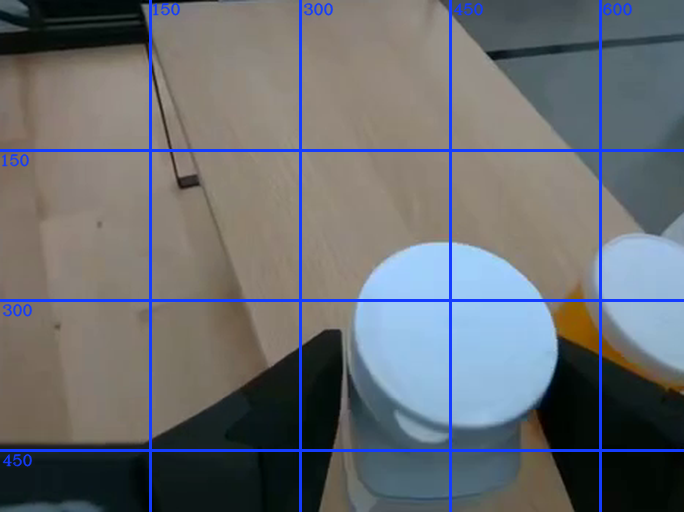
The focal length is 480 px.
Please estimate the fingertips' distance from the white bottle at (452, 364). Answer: 3.2 centimetres.
